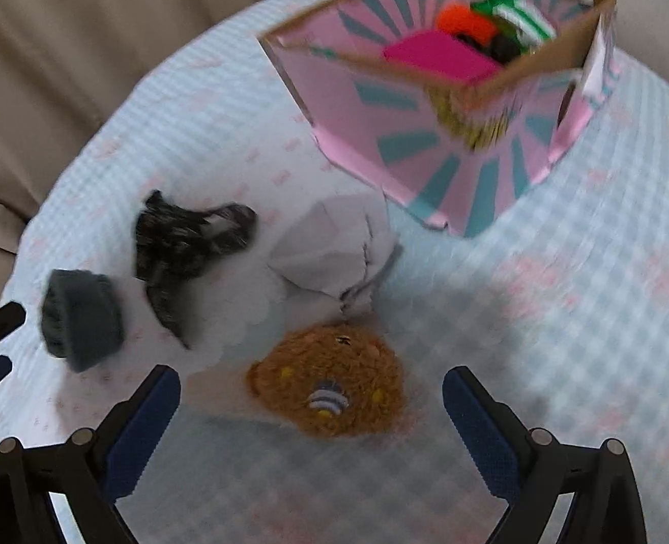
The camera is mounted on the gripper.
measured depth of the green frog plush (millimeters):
No green frog plush in this image
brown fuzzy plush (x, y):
<333, 385>
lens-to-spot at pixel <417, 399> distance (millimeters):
144
